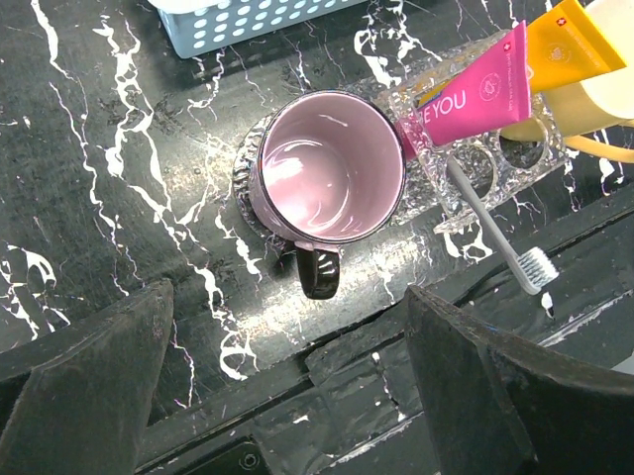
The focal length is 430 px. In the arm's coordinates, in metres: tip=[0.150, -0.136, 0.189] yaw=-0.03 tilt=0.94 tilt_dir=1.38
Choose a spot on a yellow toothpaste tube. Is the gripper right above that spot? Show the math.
Yellow toothpaste tube: at (573, 54)
Going straight down, the gripper lands at: (238, 275)
Offset right in the image ≈ 0.158 m
Offset up in the image ≈ 0.120 m
Image right, in the arm's axes = (cos(yaw), sin(yaw)) = (cos(-0.03), sin(-0.03)) = (1.000, -0.030)
Image up, in the arm's axes = (-sin(yaw), cos(yaw)) = (0.030, 1.000)
Move = offset right × image right + offset up × image up = 0.158 × (1.000, -0.030) + 0.120 × (0.030, 1.000) = (0.162, 0.115) m
New position = tip + move = (0.150, -0.136) + (0.162, 0.115) = (0.312, -0.021) m
Distance to move = √(0.162² + 0.115²) = 0.199 m
Lined up (within 0.02 m)? 0.199 ≥ 0.02, so no
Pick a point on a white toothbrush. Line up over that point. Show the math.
White toothbrush: at (532, 267)
Going straight down, the gripper lands at: (238, 275)
Offset right in the image ≈ 0.130 m
Offset up in the image ≈ 0.009 m
Image right, in the arm's axes = (cos(yaw), sin(yaw)) = (cos(-0.03), sin(-0.03)) = (1.000, -0.030)
Image up, in the arm's axes = (-sin(yaw), cos(yaw)) = (0.030, 1.000)
Move = offset right × image right + offset up × image up = 0.130 × (1.000, -0.030) + 0.009 × (0.030, 1.000) = (0.130, 0.005) m
New position = tip + move = (0.150, -0.136) + (0.130, 0.005) = (0.280, -0.131) m
Distance to move = √(0.130² + 0.005²) = 0.130 m
Already lined up (within 0.02 m)? 0.130 ≥ 0.02, so no
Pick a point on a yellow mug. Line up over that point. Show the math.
Yellow mug: at (619, 98)
Going straight down, the gripper lands at: (238, 275)
Offset right in the image ≈ 0.230 m
Offset up in the image ≈ 0.116 m
Image right, in the arm's axes = (cos(yaw), sin(yaw)) = (cos(-0.03), sin(-0.03)) = (1.000, -0.030)
Image up, in the arm's axes = (-sin(yaw), cos(yaw)) = (0.030, 1.000)
Move = offset right × image right + offset up × image up = 0.230 × (1.000, -0.030) + 0.116 × (0.030, 1.000) = (0.233, 0.109) m
New position = tip + move = (0.150, -0.136) + (0.233, 0.109) = (0.383, -0.027) m
Distance to move = √(0.233² + 0.109²) = 0.257 m
Already lined up (within 0.02 m)? 0.257 ≥ 0.02, so no
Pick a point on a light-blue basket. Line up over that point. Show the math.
Light-blue basket: at (208, 24)
Going straight down, the gripper lands at: (238, 275)
Offset right in the image ≈ -0.026 m
Offset up in the image ≈ 0.162 m
Image right, in the arm's axes = (cos(yaw), sin(yaw)) = (cos(-0.03), sin(-0.03)) = (1.000, -0.030)
Image up, in the arm's axes = (-sin(yaw), cos(yaw)) = (0.030, 1.000)
Move = offset right × image right + offset up × image up = -0.026 × (1.000, -0.030) + 0.162 × (0.030, 1.000) = (-0.021, 0.163) m
New position = tip + move = (0.150, -0.136) + (-0.021, 0.163) = (0.129, 0.027) m
Distance to move = √((-0.021)² + 0.163²) = 0.164 m
Already lined up (within 0.02 m)? 0.164 ≥ 0.02, so no
